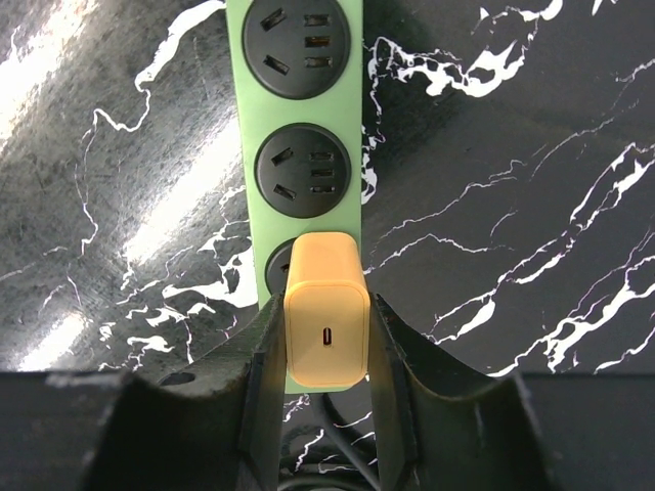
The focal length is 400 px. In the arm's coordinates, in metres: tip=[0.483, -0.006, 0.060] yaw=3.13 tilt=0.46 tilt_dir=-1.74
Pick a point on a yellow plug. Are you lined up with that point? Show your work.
Yellow plug: pixel (325, 299)
Going straight down, the gripper lands at: (326, 302)
Offset right in the picture: about -0.001 m
Offset up in the picture: about 0.014 m
Picture right, in the arm's axes = (cos(yaw), sin(yaw)) = (cos(3.13), sin(3.13)) = (-1.000, 0.012)
Picture up, in the arm's axes = (-sin(yaw), cos(yaw)) = (-0.012, -1.000)
Move = offset right * picture right + offset up * picture up = -0.001 * (-1.000, 0.012) + 0.014 * (-0.012, -1.000) = (0.001, -0.014) m
Target = tip + move = (0.483, -0.006) + (0.001, -0.014) = (0.484, -0.020) m
Length of the move = sqrt(0.001^2 + (-0.014)^2) = 0.014 m
Lined up (within 0.02 m)? 0.014 < 0.02, so yes
